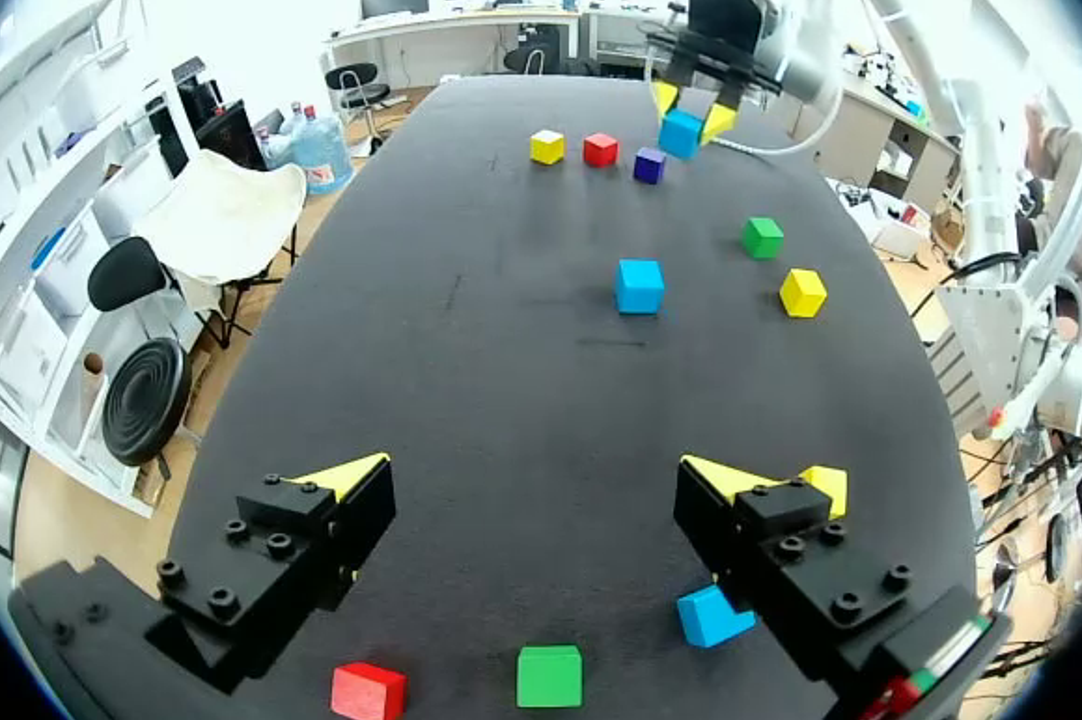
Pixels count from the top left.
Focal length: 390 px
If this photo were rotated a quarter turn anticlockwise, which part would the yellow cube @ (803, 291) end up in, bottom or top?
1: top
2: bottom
1
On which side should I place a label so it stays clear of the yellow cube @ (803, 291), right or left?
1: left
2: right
1
